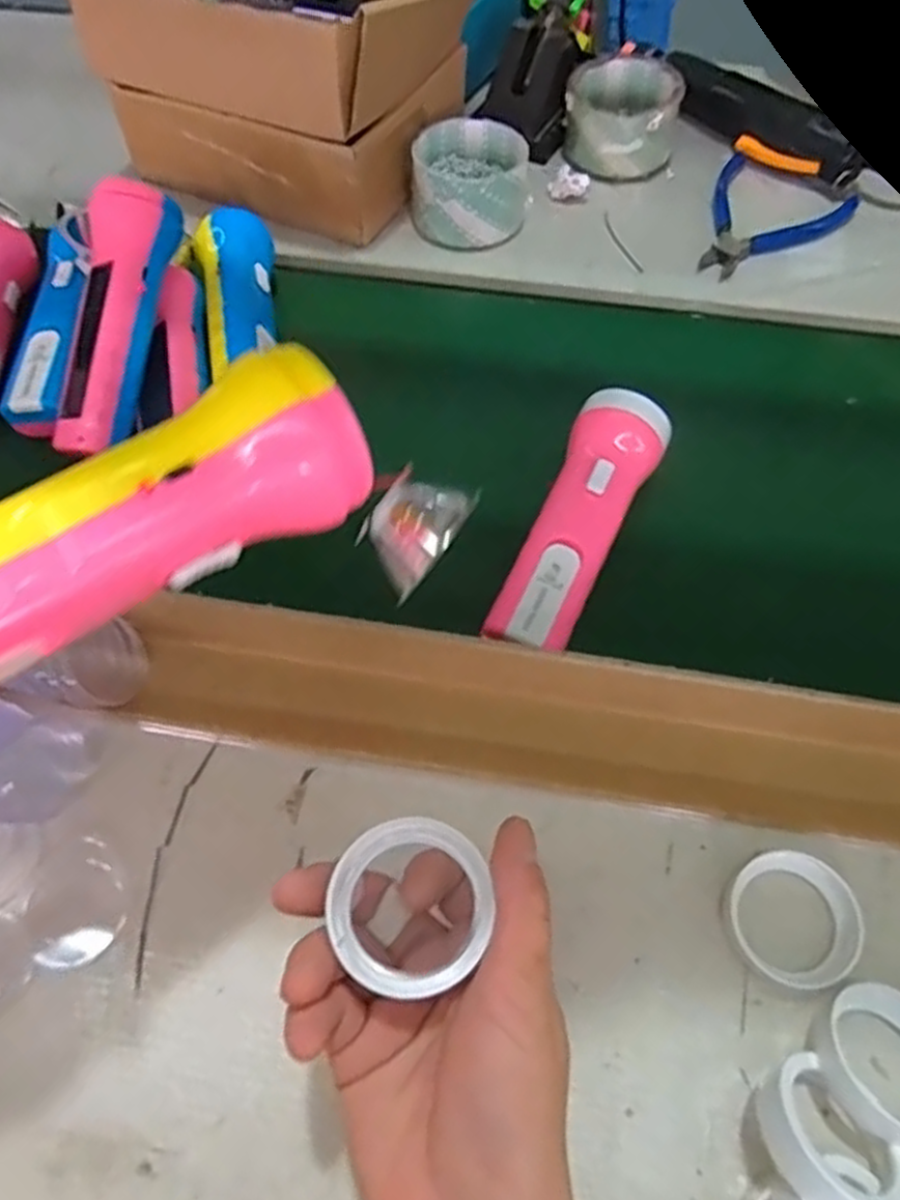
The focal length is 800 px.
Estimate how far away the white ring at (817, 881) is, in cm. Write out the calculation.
Edges: (795, 850), (795, 992)
Real size ≈ 6.1 cm
Size in the image = 992 - 850 = 142 px
Depth = focal length × real size / size in the image = 800 × 6.1 / 142 = 34.4 cm
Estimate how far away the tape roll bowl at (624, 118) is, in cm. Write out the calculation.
Edges: (622, 54), (622, 183)
Real size ≈ 10.2 cm
Size in the image = 183 - 54 = 129 px
Depth = focal length × real size / size in the image = 800 × 10.2 / 129 = 63.3 cm
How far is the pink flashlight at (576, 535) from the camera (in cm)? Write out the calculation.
Edges: (638, 394), (525, 647)
Real size ≈ 15.0 cm
Size in the image = √((638 - 525)² + (647 - 394)²) = 277 px
Depth = focal length × real size / size in the image = 800 × 15.0 / 277 = 43.3 cm
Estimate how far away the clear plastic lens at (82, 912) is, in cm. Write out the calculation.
Edges: (78, 837), (77, 969)
Real size ≈ 5.8 cm
Size in the image = √((78 - 77)² + (969 - 837)²) = 132 px
Depth = focal length × real size / size in the image = 800 × 5.8 / 132 = 35.2 cm
